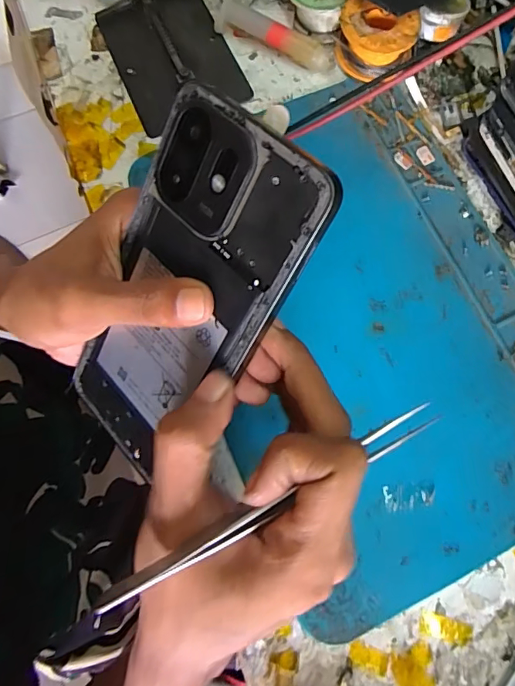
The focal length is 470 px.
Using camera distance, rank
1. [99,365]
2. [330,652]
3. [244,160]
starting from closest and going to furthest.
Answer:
1. [244,160]
2. [99,365]
3. [330,652]

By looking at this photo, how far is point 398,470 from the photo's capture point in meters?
0.263

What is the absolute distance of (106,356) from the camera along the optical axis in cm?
22.2

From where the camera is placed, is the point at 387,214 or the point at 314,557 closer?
the point at 314,557

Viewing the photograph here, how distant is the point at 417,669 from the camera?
247 mm

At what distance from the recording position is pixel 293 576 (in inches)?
6.09

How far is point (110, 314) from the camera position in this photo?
0.598 ft

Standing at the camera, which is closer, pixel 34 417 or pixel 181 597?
pixel 181 597

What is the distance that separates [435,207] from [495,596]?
8.50 inches

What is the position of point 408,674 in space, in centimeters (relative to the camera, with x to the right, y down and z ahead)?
(7.4, 15.5, 24.7)

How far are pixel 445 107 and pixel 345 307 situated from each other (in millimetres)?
162

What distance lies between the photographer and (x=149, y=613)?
0.192 meters

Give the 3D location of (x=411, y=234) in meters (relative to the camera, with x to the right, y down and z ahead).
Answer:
(0.098, -0.071, 0.281)

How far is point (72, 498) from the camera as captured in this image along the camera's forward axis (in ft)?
1.225

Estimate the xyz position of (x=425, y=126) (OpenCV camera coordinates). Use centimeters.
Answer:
(11.6, -15.0, 29.3)

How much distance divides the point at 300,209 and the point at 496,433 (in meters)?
0.190

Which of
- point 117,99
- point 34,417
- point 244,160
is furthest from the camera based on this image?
point 34,417

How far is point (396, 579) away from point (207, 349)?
0.538ft

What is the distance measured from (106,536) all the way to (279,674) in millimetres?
211

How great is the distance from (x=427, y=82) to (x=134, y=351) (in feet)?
0.877

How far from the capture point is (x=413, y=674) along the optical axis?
24.7cm

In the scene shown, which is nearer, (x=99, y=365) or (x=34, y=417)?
(x=99, y=365)

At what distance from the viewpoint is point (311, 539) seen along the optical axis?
0.153 m
